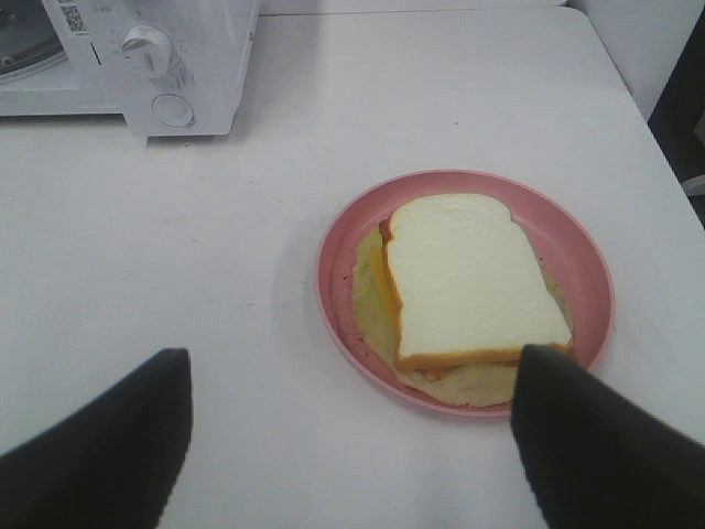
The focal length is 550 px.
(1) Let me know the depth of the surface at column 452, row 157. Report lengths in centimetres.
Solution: The surface at column 452, row 157 has a depth from the camera of 51.5 centimeters.
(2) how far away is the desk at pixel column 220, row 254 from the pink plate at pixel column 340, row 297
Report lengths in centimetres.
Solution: The distance from the pink plate at pixel column 340, row 297 to the desk at pixel column 220, row 254 is 11.0 centimeters.
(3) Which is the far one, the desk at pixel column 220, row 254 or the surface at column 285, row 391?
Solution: Of the desk at pixel column 220, row 254 and the surface at column 285, row 391, the one with the larger depth is the desk at pixel column 220, row 254.
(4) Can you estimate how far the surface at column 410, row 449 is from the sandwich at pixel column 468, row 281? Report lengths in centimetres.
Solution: The 3D distance between the sandwich at pixel column 468, row 281 and the surface at column 410, row 449 comes to 11.2 centimeters.
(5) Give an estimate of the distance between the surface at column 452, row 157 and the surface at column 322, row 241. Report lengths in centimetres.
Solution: The estimated distance from the surface at column 322, row 241 to the surface at column 452, row 157 is 17.4 centimeters.
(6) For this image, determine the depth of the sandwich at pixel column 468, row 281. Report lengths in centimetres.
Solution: Looking through the camera, the sandwich at pixel column 468, row 281 is about 36.1 centimeters away.
